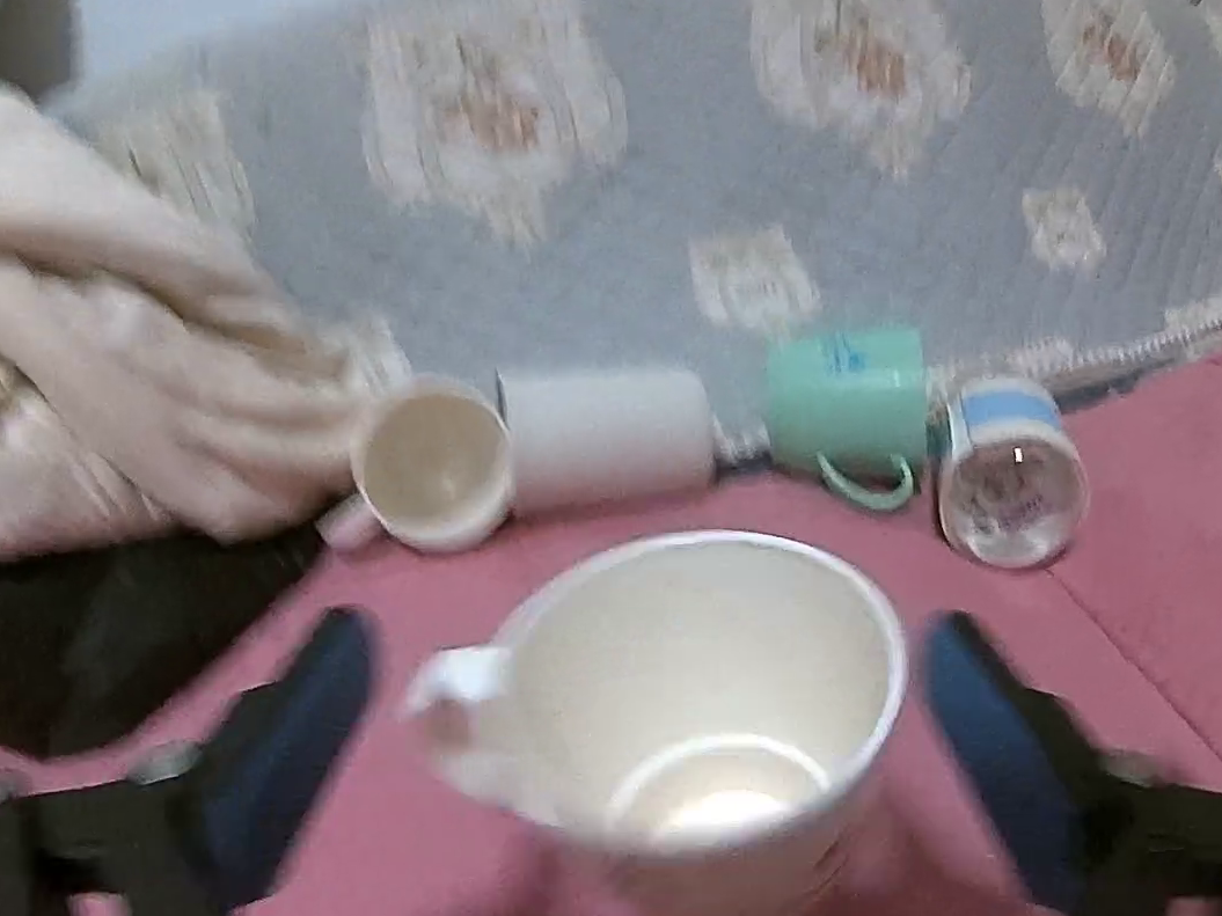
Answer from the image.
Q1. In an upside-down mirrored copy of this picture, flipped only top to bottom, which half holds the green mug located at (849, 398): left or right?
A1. Right

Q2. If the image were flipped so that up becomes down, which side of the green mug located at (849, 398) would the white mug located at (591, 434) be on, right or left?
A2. Left

